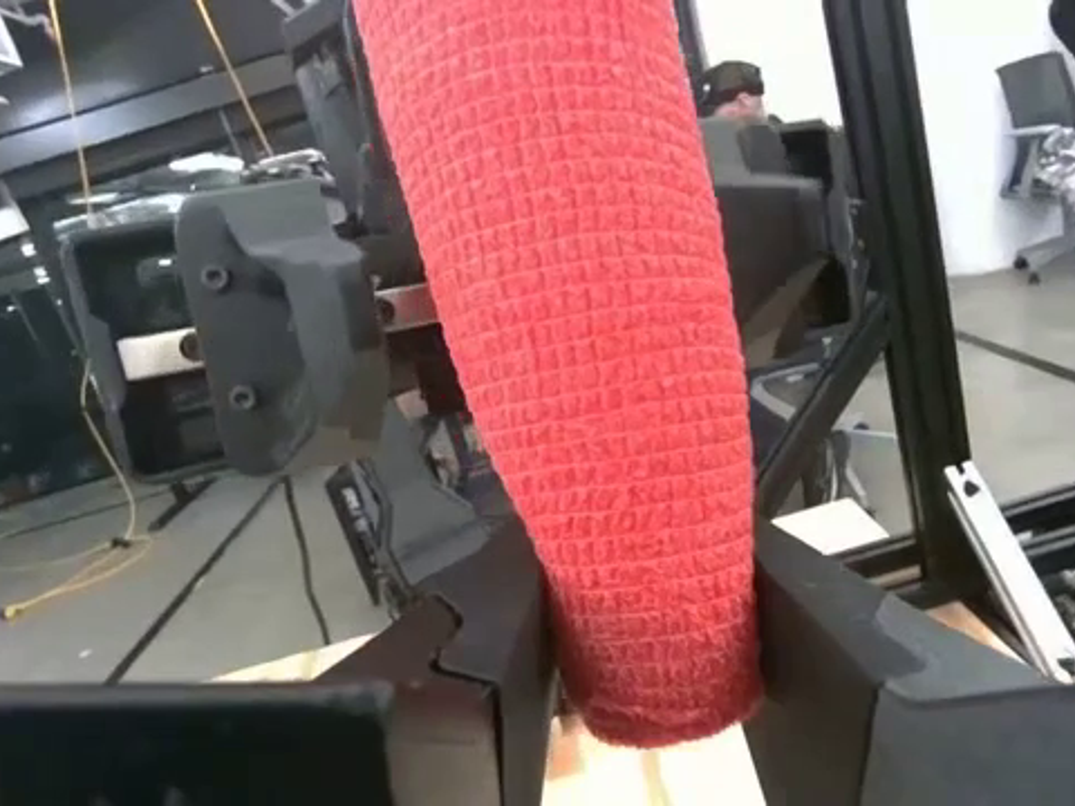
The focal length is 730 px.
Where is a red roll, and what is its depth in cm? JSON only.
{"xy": [534, 92], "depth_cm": 7.4}
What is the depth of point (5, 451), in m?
4.048
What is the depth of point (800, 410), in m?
0.508
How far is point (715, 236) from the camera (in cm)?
8.3
